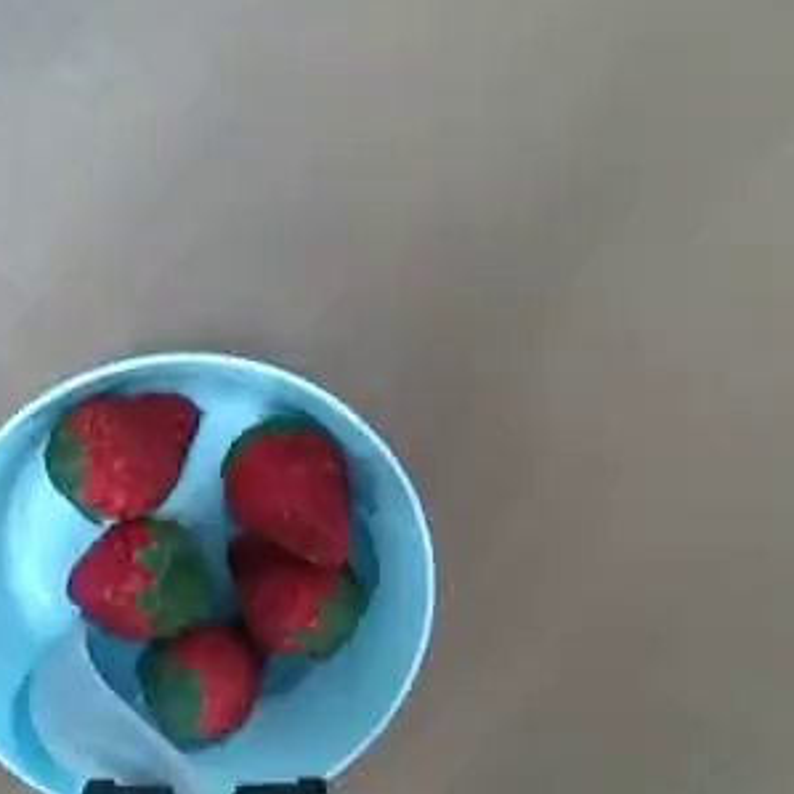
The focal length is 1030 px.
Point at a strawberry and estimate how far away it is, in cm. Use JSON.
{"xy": [118, 447], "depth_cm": 24.5}
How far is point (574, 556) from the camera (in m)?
0.304
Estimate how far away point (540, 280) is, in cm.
28.3
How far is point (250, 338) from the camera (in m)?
0.277
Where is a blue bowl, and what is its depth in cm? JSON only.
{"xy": [11, 540], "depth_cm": 26.7}
